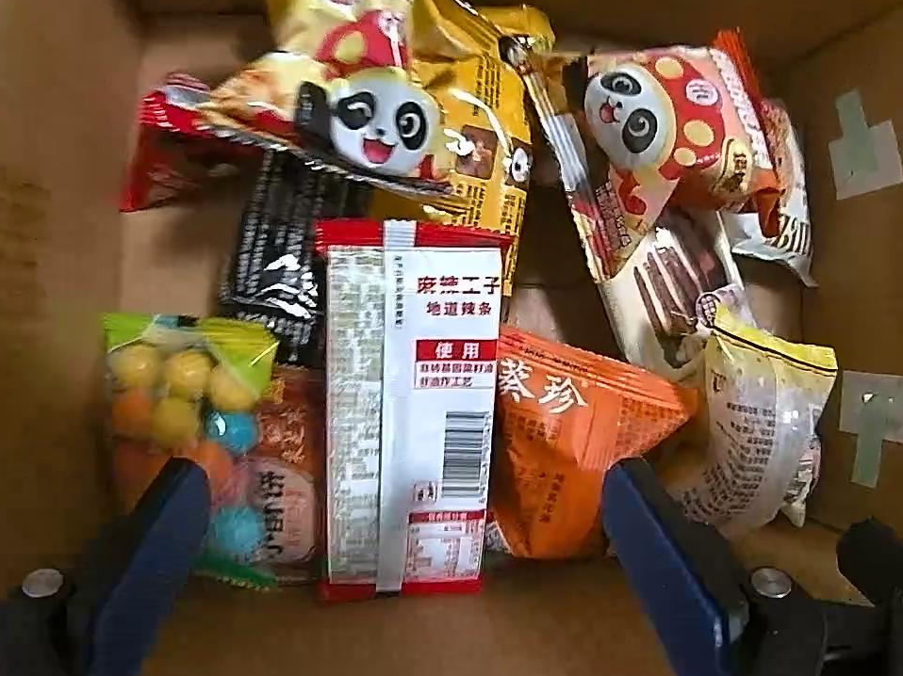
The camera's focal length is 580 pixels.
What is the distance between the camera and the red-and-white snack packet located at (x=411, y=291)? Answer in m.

0.179 m

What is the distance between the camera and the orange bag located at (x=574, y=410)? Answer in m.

0.185 m

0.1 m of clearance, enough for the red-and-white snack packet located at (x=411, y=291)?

yes

